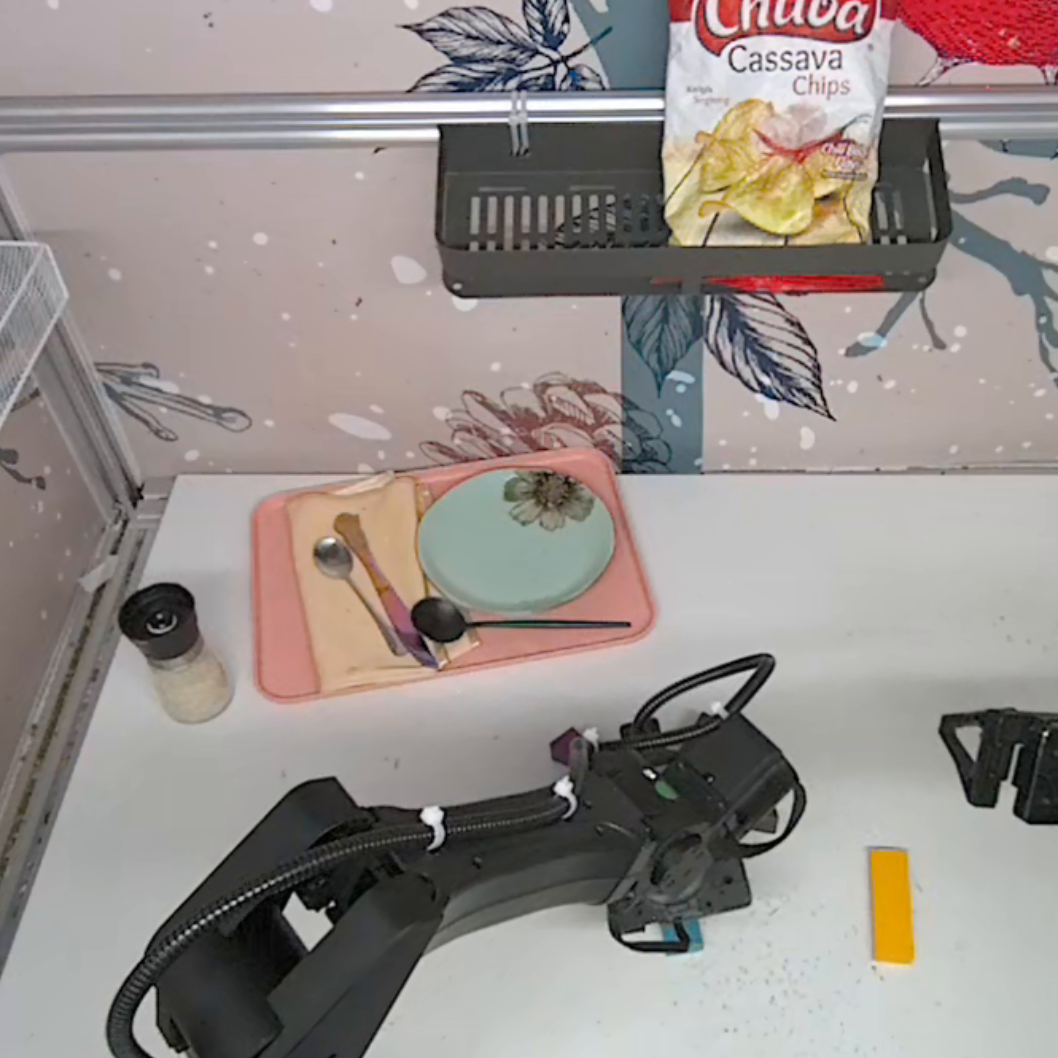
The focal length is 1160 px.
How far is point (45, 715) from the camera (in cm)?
110.5
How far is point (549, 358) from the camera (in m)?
1.17
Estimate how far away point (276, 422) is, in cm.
121.9
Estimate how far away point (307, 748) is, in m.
1.04
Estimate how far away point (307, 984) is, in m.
0.48
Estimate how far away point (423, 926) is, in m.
0.48
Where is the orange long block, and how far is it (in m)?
(894, 880), 0.942 m
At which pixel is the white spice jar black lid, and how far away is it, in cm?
(188, 676), 99.8 cm
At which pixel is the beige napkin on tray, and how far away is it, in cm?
(355, 653), 107.7 cm
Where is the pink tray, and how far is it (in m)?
(621, 600), 1.121 m
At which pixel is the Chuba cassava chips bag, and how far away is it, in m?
(778, 18), 0.839 m
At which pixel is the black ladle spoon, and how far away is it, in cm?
(431, 619), 108.5 cm
